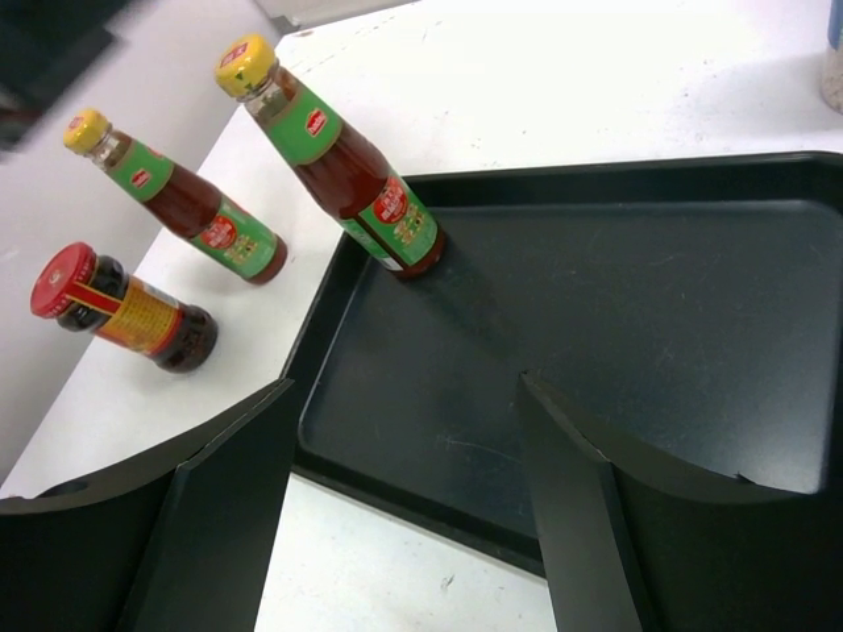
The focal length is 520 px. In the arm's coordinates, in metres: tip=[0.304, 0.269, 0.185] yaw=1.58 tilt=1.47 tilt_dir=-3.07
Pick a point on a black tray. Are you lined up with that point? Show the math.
Black tray: at (668, 290)
Spot straight below the gripper: (571, 506)
Offset right in the image ~ 0.076 m
Offset up in the image ~ 0.108 m
Image right, in the arm's axes = (cos(yaw), sin(yaw)) = (cos(1.58), sin(1.58)) = (-0.009, 1.000)
Image up, in the arm's axes = (-sin(yaw), cos(yaw)) = (-1.000, -0.009)
Move = offset right * image right + offset up * image up = 0.076 * (-0.009, 1.000) + 0.108 * (-1.000, -0.009) = (-0.109, 0.075) m
Goal = tip + move = (0.304, 0.269) + (-0.109, 0.075) = (0.195, 0.344) m
Distance to move = sqrt((-0.109)**2 + 0.075**2) = 0.132 m
Lined up (within 0.02 m)? 0.132 >= 0.02, so no
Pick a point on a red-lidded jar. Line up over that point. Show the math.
Red-lidded jar: at (83, 290)
Spot straight below the gripper: (571, 506)
Offset right in the image ~ -0.307 m
Offset up in the image ~ 0.169 m
Image right, in the arm's axes = (cos(yaw), sin(yaw)) = (cos(1.58), sin(1.58)) = (-0.009, 1.000)
Image up, in the arm's axes = (-sin(yaw), cos(yaw)) = (-1.000, -0.009)
Move = offset right * image right + offset up * image up = -0.307 * (-0.009, 1.000) + 0.169 * (-1.000, -0.009) = (-0.166, -0.309) m
Goal = tip + move = (0.304, 0.269) + (-0.166, -0.309) = (0.138, -0.040) m
Distance to move = sqrt((-0.166)**2 + (-0.309)**2) = 0.351 m
Lined up before the move (within 0.02 m)? 0.351 >= 0.02, so no
